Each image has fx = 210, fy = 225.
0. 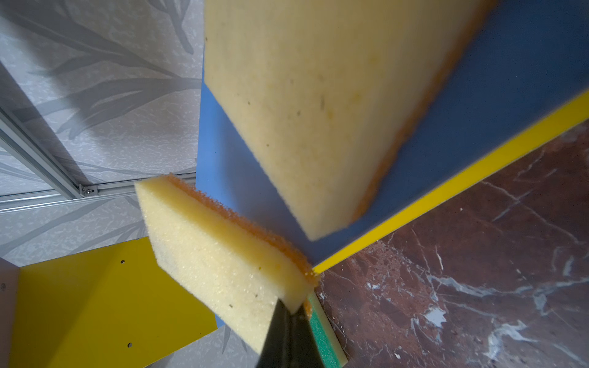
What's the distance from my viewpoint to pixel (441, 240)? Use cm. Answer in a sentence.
The depth is 17.9 cm.

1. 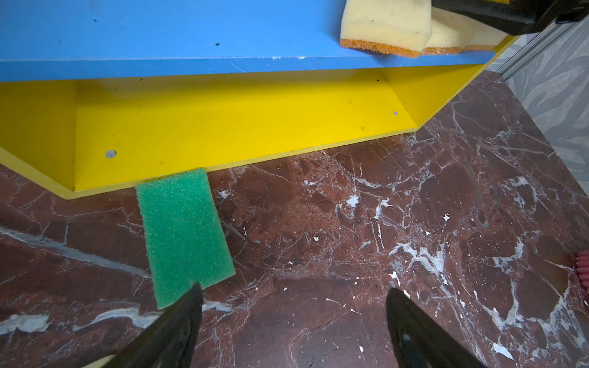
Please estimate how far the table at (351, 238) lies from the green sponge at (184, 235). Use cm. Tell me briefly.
Approximately 19.3 cm.

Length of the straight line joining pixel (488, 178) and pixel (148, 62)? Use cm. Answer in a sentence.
That's roughly 52.6 cm.

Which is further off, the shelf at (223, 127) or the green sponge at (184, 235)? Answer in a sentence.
It's the shelf.

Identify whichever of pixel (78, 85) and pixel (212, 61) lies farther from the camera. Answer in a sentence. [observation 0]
I'd go with pixel (78, 85).

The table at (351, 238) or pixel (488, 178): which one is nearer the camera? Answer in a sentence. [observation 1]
The table at (351, 238) is in front.

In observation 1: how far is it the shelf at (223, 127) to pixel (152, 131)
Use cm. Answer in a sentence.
The distance is about 8.2 cm.

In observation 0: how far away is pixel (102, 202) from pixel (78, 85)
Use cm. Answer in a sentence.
That's roughly 39.2 cm.

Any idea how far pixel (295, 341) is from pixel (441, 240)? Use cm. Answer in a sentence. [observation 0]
That's roughly 17.3 cm.

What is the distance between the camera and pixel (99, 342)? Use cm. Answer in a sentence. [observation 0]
The camera is 31.3 cm from pixel (99, 342).

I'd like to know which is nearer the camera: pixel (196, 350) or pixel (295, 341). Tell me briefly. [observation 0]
pixel (295, 341)

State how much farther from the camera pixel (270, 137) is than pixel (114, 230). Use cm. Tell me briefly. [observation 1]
About 8.0 cm.

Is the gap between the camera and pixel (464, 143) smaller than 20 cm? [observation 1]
no

